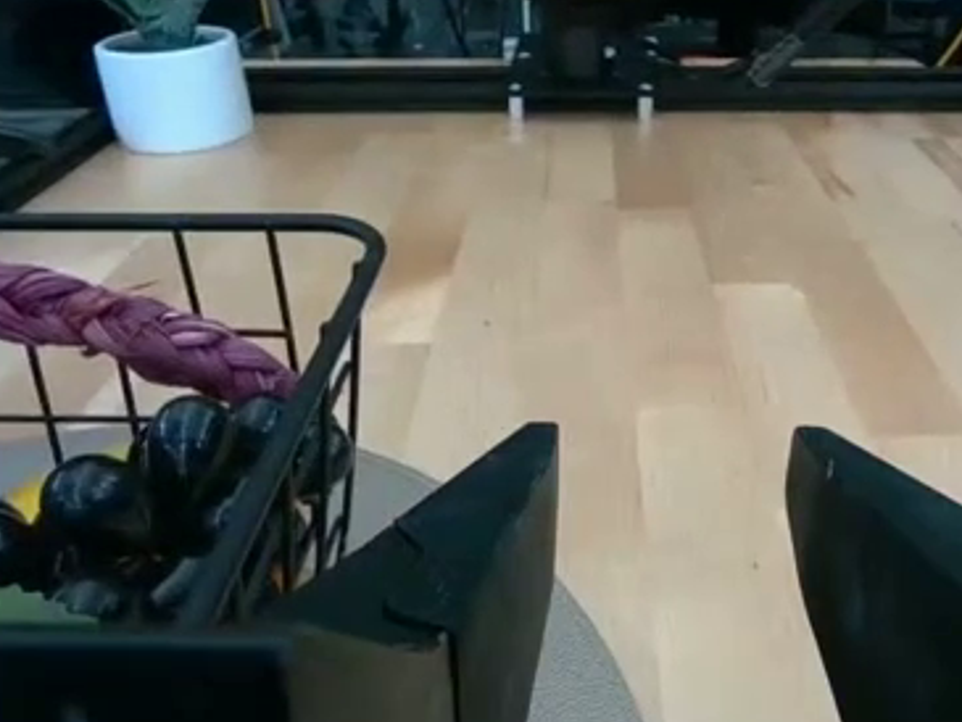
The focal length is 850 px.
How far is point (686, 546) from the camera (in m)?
0.316
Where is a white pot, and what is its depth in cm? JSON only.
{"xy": [175, 93], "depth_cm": 68.1}
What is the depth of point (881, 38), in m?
1.075
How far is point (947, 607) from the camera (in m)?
0.066
